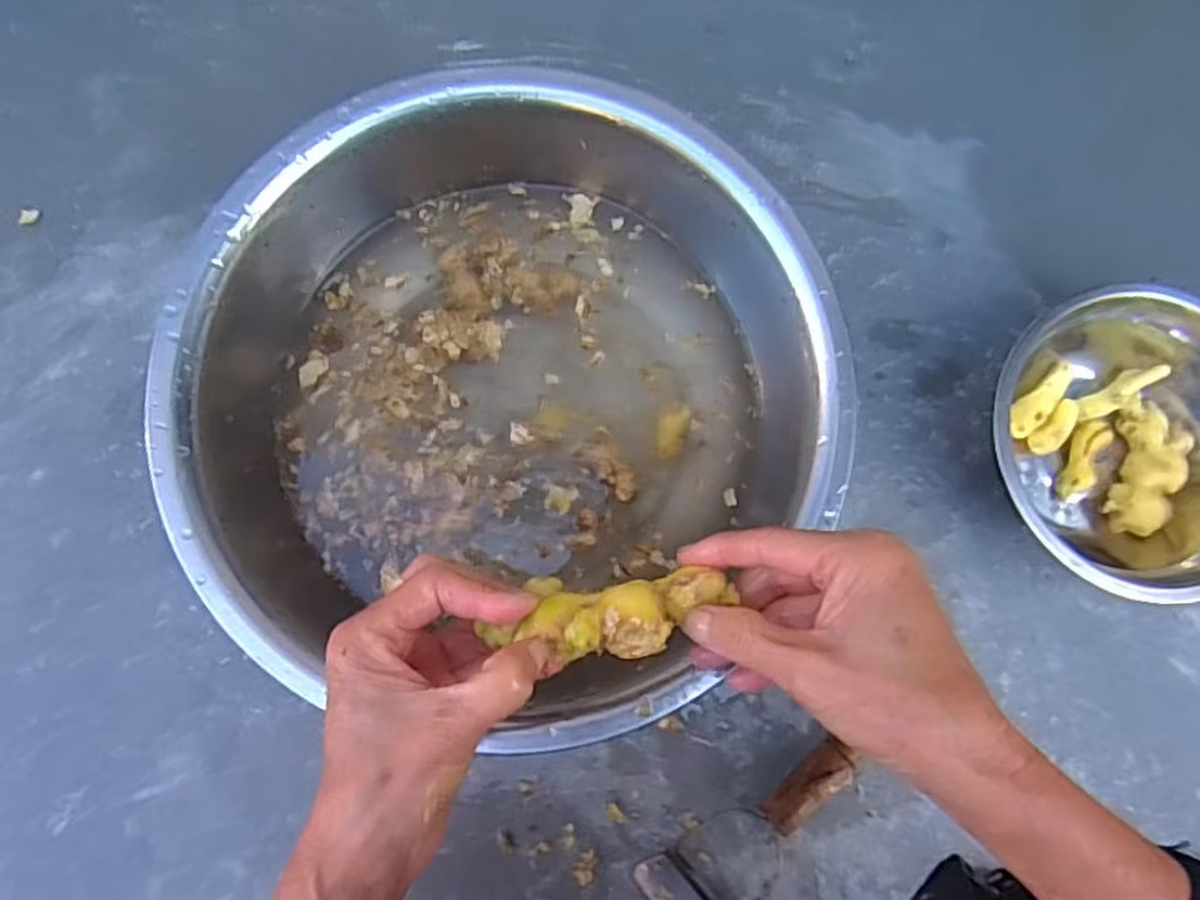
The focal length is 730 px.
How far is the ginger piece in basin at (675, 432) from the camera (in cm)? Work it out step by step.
Edges: (680, 404), (662, 459)
True span ≈ 3.3 cm
Span in pixels = √((680 − 662)² + (459 − 404)²) = 58 px
Distance = focal length × true span / span in pixels = 730 × 3.3 / 58 = 41.5 cm
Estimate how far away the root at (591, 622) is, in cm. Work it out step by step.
Edges: (478, 624), (738, 604)
True span ≈ 10.4 cm
Span in pixels = √((738 − 478)² + (624 − 604)²) = 261 px
Distance = focal length × true span / span in pixels = 730 × 10.4 / 261 = 29.1 cm
